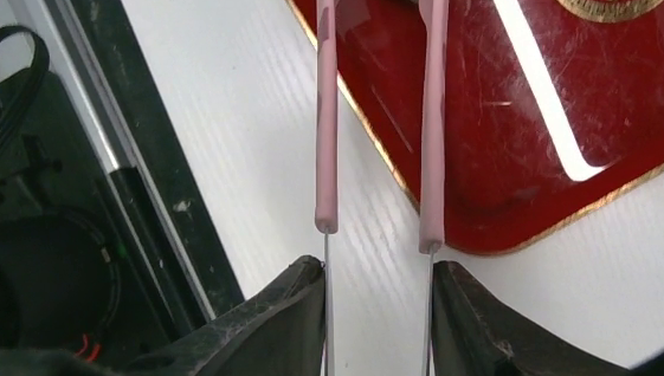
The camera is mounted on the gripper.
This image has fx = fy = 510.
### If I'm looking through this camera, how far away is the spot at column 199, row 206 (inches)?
11 in

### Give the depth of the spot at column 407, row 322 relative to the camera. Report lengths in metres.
0.23 m

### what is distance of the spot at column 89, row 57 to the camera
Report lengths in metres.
0.28 m

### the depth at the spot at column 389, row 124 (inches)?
9 in

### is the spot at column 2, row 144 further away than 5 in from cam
yes

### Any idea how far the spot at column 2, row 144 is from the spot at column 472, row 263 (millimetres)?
239 mm

